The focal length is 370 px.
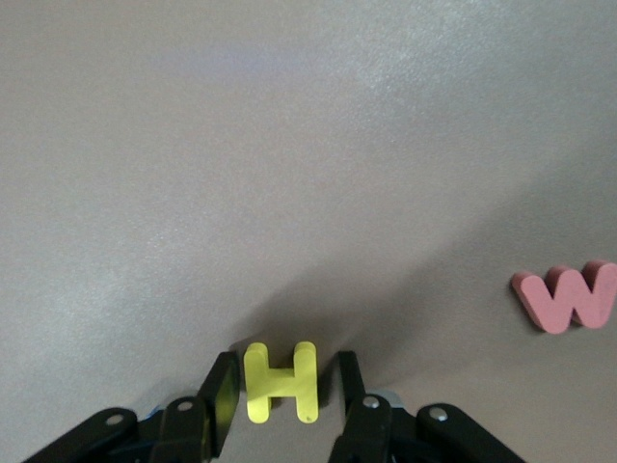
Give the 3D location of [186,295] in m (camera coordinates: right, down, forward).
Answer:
(-0.053, 0.027, 0.158)

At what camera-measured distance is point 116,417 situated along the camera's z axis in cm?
10.7

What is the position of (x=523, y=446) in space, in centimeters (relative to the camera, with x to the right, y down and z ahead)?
(9.0, 9.0, 15.6)

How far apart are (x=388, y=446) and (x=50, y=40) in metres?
0.189

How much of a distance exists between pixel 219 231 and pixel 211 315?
0.120ft

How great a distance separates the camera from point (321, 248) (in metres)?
0.151

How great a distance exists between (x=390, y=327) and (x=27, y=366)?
0.537 feet

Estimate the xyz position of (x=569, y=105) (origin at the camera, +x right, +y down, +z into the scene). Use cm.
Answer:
(9.7, -4.8, 13.8)

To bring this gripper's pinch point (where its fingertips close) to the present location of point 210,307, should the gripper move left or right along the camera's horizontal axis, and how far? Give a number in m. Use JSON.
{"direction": "left", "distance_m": 0.032}

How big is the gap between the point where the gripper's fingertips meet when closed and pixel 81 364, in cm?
9.2

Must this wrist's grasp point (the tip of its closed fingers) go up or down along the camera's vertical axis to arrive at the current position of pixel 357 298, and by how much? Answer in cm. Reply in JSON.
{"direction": "up", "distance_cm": 3.3}

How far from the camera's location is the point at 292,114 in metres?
0.146

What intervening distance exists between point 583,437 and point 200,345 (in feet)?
0.541

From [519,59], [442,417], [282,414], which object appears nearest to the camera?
[442,417]

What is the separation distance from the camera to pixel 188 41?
0.145 m

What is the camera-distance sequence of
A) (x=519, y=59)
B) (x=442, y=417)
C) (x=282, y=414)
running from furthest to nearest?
1. (x=282, y=414)
2. (x=519, y=59)
3. (x=442, y=417)

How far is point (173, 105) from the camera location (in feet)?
0.488

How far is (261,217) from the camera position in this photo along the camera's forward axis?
152 millimetres

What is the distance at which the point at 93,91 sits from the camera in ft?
0.493

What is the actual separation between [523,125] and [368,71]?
2.45 inches

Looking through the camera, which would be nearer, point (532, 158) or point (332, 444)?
point (532, 158)

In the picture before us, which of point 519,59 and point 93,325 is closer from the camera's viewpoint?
point 519,59

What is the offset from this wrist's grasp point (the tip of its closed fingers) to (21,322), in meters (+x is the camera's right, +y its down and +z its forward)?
(-0.119, -0.020, 0.002)

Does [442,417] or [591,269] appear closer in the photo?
[442,417]

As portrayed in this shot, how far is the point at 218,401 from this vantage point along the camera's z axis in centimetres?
12.8

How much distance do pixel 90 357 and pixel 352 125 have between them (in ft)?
0.497

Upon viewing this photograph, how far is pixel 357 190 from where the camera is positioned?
0.148 metres
